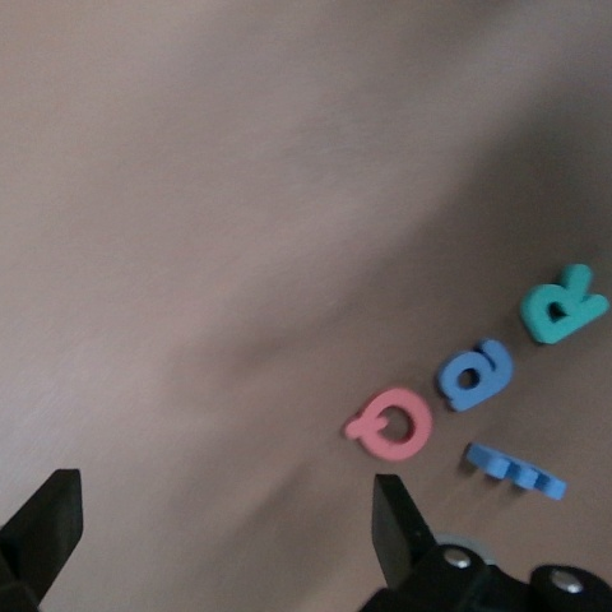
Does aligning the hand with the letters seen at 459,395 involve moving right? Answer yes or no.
yes
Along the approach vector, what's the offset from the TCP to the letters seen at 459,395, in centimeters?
Approximately 6.0 cm.
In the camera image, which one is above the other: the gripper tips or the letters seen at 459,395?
The letters seen at 459,395.
